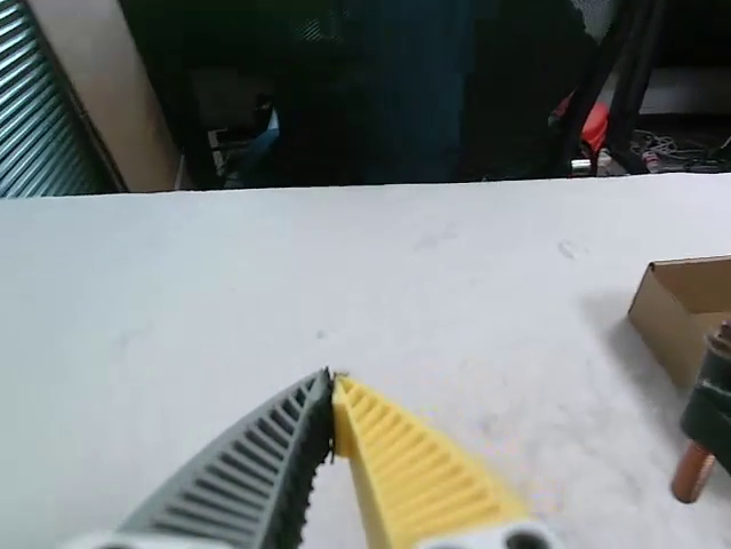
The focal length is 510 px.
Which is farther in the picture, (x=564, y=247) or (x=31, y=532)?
(x=564, y=247)

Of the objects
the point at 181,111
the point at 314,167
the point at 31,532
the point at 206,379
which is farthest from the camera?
the point at 181,111

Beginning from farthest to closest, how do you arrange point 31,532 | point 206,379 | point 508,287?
1. point 508,287
2. point 206,379
3. point 31,532

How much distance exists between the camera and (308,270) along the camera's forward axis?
0.39 meters

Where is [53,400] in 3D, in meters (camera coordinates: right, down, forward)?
(-0.181, 0.072, 0.300)

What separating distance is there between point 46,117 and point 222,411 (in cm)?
76.8

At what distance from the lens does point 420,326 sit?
0.35 metres

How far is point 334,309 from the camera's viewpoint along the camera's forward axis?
360 mm

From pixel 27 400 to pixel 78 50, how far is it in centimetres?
81.4

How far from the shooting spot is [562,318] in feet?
1.16

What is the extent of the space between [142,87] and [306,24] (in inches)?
32.71

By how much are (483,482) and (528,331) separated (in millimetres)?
271

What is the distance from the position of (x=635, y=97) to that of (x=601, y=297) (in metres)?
1.82

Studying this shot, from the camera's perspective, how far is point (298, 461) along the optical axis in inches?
3.83

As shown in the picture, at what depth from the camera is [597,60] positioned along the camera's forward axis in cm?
63.0

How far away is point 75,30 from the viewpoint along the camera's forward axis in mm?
899

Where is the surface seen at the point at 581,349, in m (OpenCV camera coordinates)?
(0.139, 0.047, 0.333)

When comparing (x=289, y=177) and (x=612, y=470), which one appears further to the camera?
(x=289, y=177)

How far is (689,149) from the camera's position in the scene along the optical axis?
6.405 ft

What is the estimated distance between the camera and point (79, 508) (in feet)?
0.82

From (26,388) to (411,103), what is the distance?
380mm

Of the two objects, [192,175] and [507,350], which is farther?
[192,175]

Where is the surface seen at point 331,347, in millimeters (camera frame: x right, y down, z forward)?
(-22, 46, 333)
